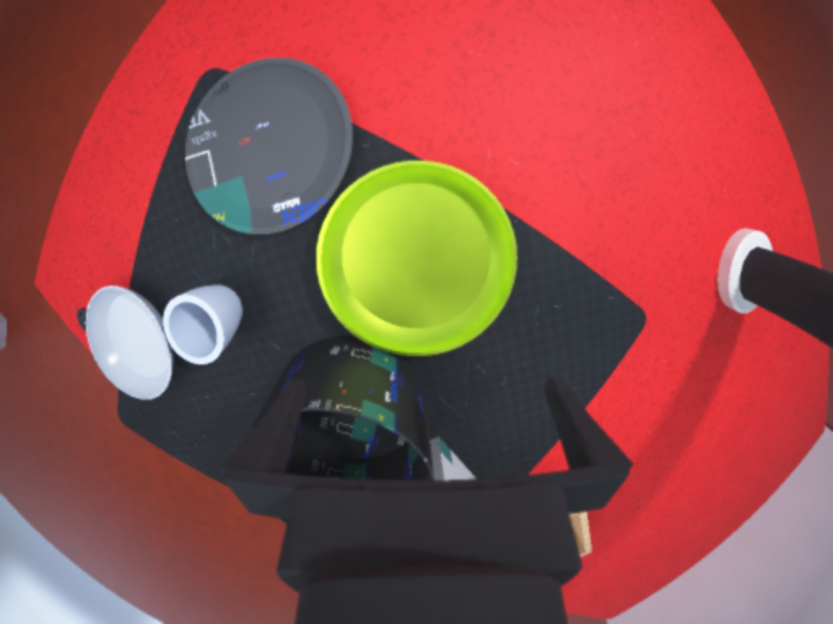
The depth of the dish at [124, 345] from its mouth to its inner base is 0.8 inches.
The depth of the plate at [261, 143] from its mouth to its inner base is 0.3 inches.
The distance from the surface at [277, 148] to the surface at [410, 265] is 5.2 inches.
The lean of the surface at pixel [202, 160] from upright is 66°.
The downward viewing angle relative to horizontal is 70°.
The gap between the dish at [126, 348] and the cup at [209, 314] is 1.1 inches.
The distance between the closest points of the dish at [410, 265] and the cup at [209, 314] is 2.9 inches.
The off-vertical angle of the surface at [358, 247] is 90°.
